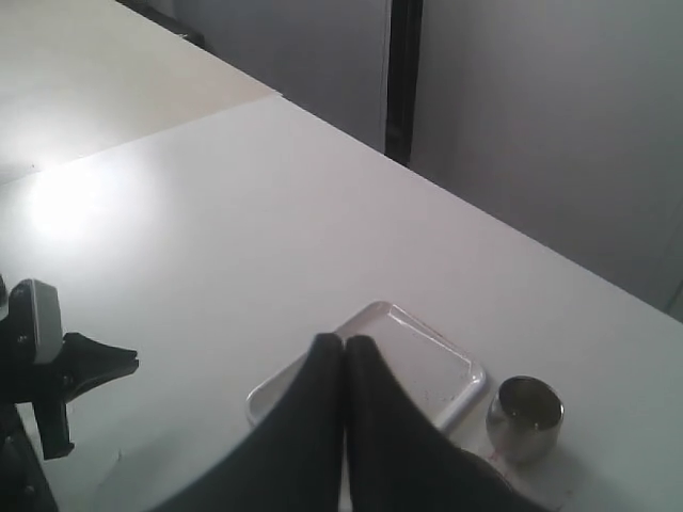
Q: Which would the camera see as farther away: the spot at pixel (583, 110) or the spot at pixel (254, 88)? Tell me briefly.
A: Probably the spot at pixel (254, 88).
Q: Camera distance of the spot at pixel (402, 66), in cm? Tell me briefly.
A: Looks like 144.7 cm.
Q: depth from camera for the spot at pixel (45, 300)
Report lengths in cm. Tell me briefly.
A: Approximately 46.9 cm.
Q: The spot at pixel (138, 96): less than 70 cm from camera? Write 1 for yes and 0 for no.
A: 0
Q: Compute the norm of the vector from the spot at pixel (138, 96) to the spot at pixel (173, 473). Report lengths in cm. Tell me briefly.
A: Estimated: 106.3 cm.
